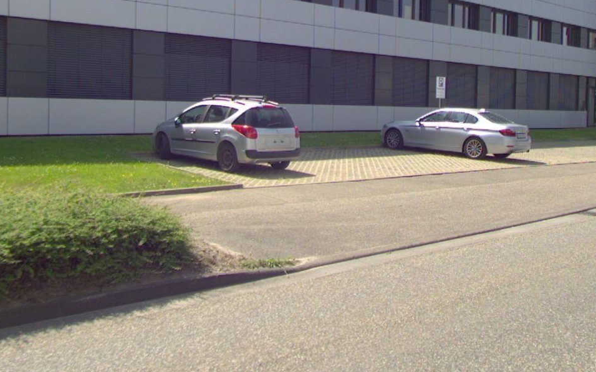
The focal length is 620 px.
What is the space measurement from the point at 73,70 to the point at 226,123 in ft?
26.5

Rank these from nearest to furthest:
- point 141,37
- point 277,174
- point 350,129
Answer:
point 277,174 → point 141,37 → point 350,129

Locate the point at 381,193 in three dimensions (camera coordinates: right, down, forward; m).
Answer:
(1.50, 0.12, 11.25)

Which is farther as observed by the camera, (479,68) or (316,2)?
(479,68)

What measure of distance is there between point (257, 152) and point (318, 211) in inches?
152

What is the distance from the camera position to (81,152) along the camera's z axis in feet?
47.0

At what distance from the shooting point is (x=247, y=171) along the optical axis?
13.4m

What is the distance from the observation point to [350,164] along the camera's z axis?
51.0 ft

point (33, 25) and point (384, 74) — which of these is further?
point (384, 74)

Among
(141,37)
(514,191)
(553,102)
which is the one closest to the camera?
(514,191)

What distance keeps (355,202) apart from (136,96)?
12.1 m

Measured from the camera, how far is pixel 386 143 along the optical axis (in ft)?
69.3

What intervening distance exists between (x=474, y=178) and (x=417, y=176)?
127 centimetres

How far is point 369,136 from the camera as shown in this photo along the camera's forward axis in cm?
2278

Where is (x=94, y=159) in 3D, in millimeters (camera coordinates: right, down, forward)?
(-4404, -556, 13248)

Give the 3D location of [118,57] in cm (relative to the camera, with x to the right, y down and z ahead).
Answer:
(-585, -399, 1959)

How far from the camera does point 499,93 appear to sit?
34.5 meters

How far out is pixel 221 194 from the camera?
1027 cm

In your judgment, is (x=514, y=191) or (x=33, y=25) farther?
(x=33, y=25)

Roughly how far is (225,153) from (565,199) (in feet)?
21.9

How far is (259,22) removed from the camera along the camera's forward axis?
74.7 ft

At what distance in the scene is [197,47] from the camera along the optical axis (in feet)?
70.3

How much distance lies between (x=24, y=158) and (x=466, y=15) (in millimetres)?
31562
